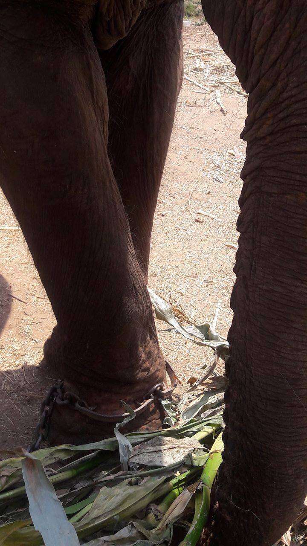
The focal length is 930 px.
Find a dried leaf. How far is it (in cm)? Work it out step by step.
Location: (119, 504)
Edge pixels: (76, 528), (165, 477)
Apparent size = sqrt((165 - 76)**2 + (528 - 477)**2) = 103 px
Actual size ~ 25.0 cm
Depth = focal length * actual size / apparent size = 930 * 25.0 / 103 = 225.7 cm
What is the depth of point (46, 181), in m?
2.36
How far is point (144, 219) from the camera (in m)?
3.01
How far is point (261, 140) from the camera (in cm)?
192.9
